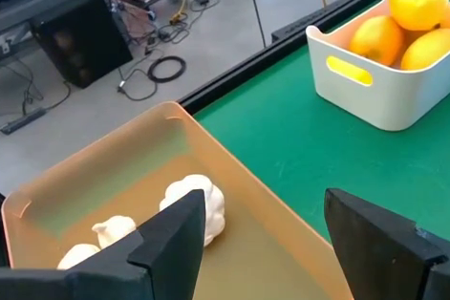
how should u move the fingers to reach the garlic bulb at (80, 248) (side, height, depth)
Report lengths in inches. Positive means left and up and forward. [5.6, -4.5, 4.9]
What movement along the gripper's own three axes takes its tips to the tan tray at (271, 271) (inches)? Use signs: + is left and up and forward. [-0.8, -4.9, 4.3]
